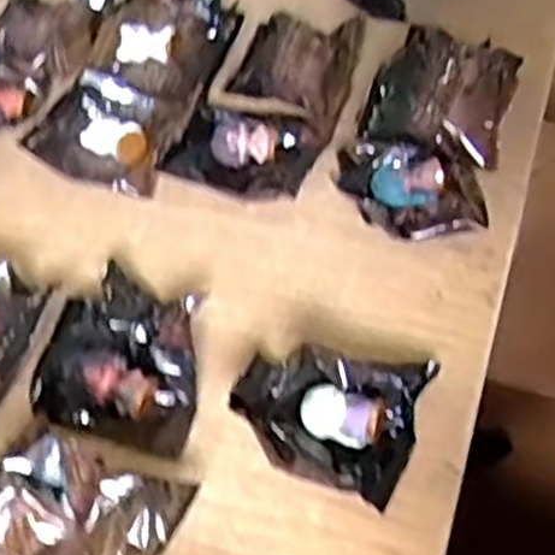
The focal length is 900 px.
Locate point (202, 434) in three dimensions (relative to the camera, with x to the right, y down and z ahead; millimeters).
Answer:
(-35, 74, 439)

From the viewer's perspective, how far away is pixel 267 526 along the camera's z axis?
40.7 centimetres

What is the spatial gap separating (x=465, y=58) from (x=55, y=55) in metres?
0.279

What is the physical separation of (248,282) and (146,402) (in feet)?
0.303

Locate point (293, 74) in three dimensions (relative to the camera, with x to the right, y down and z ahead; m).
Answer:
(0.010, -0.132, 0.578)

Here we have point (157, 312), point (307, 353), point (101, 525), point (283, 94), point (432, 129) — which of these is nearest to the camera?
point (101, 525)

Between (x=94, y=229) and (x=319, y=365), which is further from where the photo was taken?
(x=94, y=229)

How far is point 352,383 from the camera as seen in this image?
16.69 inches

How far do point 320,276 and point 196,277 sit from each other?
0.224 feet

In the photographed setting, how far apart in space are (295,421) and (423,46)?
266 millimetres

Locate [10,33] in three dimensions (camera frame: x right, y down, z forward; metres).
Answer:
(-0.183, -0.169, 0.634)

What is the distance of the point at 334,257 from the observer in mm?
507

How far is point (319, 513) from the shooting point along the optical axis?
40.8cm

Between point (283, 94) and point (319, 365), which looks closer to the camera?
point (319, 365)

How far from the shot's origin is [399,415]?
433 mm

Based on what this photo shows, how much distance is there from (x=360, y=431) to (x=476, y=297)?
0.363ft

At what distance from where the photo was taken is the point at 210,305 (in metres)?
0.489

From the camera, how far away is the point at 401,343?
465mm

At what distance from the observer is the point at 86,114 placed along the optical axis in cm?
56.8

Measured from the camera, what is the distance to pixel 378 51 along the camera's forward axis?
25.33 inches

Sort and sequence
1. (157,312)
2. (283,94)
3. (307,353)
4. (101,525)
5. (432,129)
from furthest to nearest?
(283,94)
(432,129)
(157,312)
(307,353)
(101,525)

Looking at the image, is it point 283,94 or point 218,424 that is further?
point 283,94

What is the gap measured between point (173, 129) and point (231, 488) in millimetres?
246
